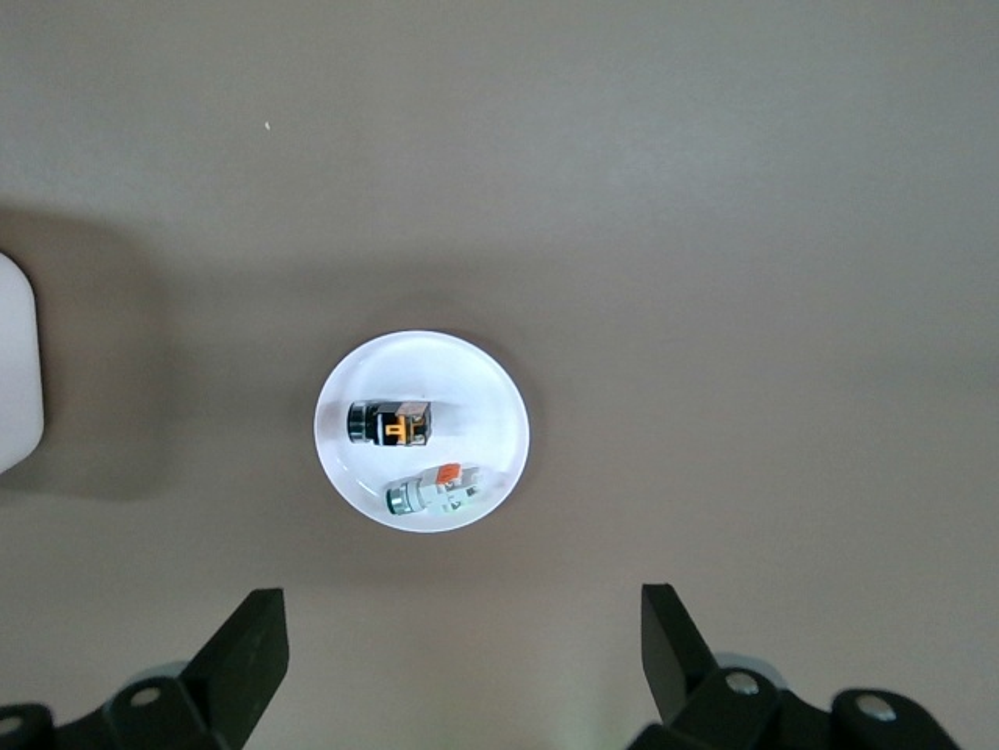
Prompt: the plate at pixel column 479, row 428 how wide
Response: about 18.5 centimetres

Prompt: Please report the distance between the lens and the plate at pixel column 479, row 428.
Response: about 53.1 centimetres

